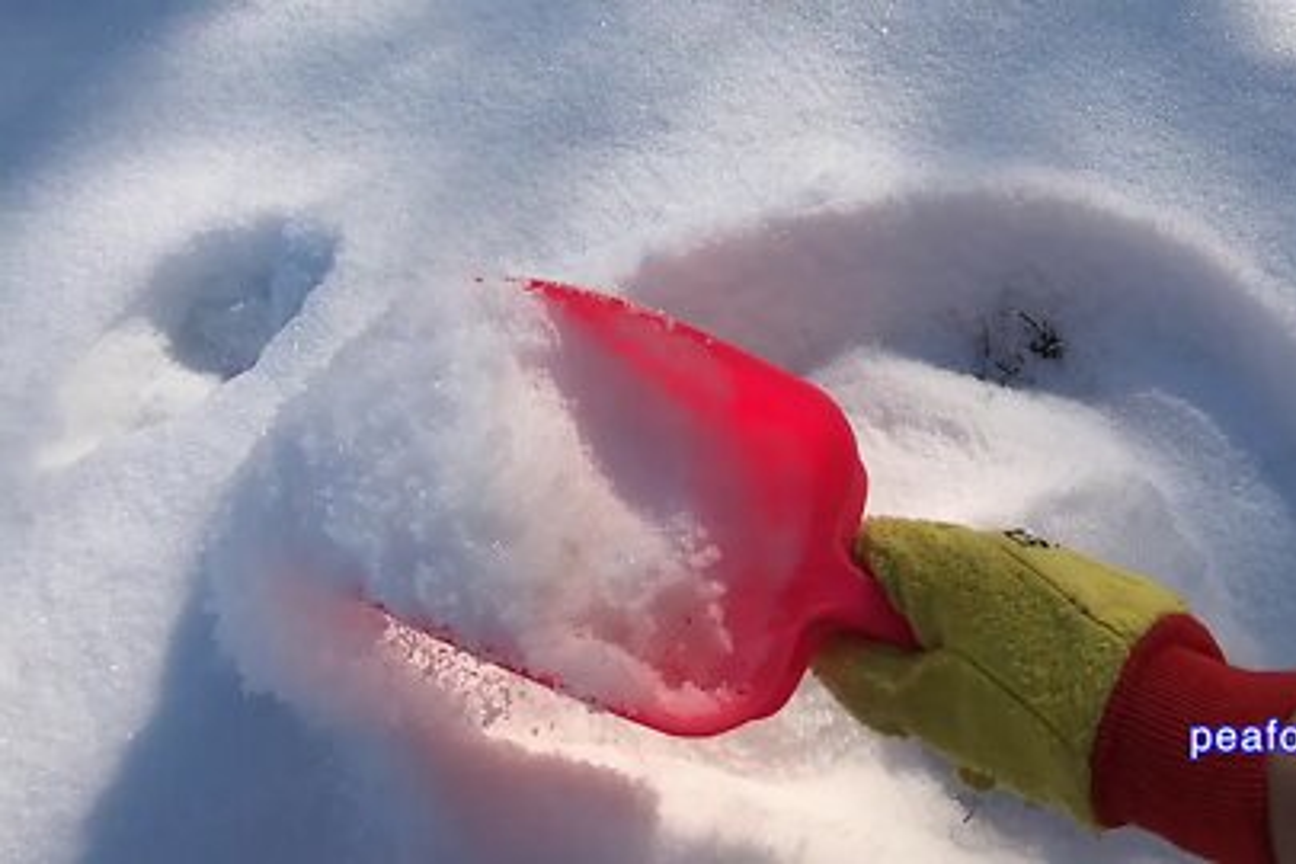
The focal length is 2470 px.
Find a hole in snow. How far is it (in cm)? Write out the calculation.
Location: (190, 331)
Endpoints: (40, 456), (321, 228)
Size in the image = sqrt((321 - 40)^2 + (456 - 228)^2) = 362 px
Real size: about 15.6 cm
Depth = focal length * real size / size in the image = 2470 * 15.6 / 362 = 106.4 cm
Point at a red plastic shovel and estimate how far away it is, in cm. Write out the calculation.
Location: (734, 494)
Endpoints: (619, 299), (801, 676)
Size in the image = sqrt((801 - 619)^2 + (676 - 299)^2) = 419 px
Real size: about 16.2 cm
Depth = focal length * real size / size in the image = 2470 * 16.2 / 419 = 95.5 cm
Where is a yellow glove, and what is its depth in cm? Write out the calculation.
Location: (996, 654)
Endpoints: (859, 555), (1108, 696)
Size in the image = sqrt((1108 - 859)^2 + (696 - 555)^2) = 286 px
Real size: about 10.5 cm
Depth = focal length * real size / size in the image = 2470 * 10.5 / 286 = 90.7 cm
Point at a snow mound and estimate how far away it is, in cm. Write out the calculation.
Location: (465, 507)
Endpoints: (273, 430), (728, 641)
Size in the image = sqrt((728 - 273)^2 + (641 - 430)^2) = 502 px
Real size: about 18.6 cm
Depth = focal length * real size / size in the image = 2470 * 18.6 / 502 = 91.5 cm
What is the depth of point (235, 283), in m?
1.07
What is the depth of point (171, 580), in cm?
97.6
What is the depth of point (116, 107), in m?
1.11
